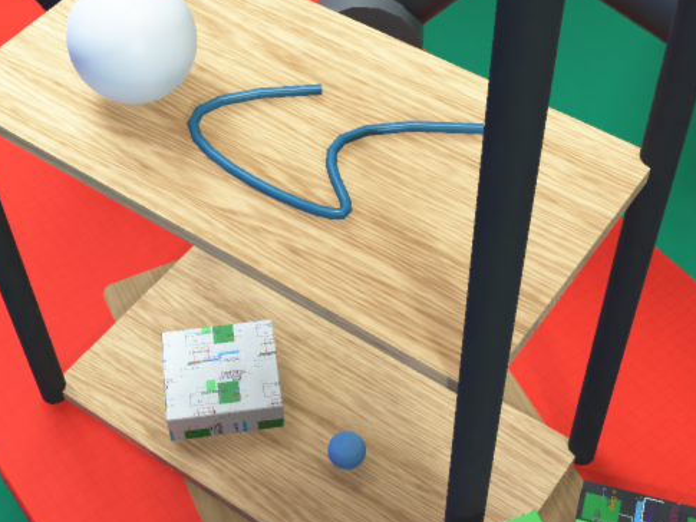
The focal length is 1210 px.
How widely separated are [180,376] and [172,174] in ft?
0.868

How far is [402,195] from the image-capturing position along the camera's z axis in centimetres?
59.6

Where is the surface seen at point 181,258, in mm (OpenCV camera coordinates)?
(-130, -2, 942)

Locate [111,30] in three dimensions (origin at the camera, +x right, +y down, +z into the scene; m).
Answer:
(-0.115, -0.112, 0.589)

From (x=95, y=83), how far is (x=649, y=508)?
0.452 metres

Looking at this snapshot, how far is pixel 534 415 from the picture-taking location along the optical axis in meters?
0.859

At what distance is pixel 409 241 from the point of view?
0.577m

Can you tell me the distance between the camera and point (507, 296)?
453 millimetres

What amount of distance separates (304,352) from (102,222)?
21.6 centimetres

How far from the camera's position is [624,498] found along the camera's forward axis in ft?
2.623

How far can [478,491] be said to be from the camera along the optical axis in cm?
57.0

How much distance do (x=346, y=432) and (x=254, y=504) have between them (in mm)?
78

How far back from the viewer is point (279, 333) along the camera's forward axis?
895mm

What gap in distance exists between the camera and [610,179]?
1.969 ft
